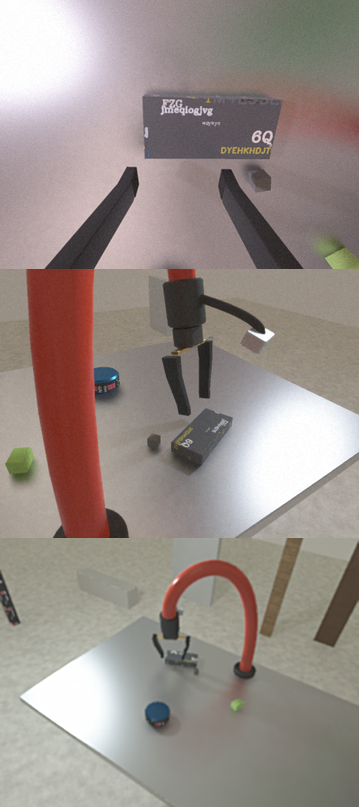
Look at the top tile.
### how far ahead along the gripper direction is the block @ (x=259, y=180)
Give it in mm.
27

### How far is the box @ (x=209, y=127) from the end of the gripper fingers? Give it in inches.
2.2

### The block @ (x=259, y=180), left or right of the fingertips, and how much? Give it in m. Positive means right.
+0.092

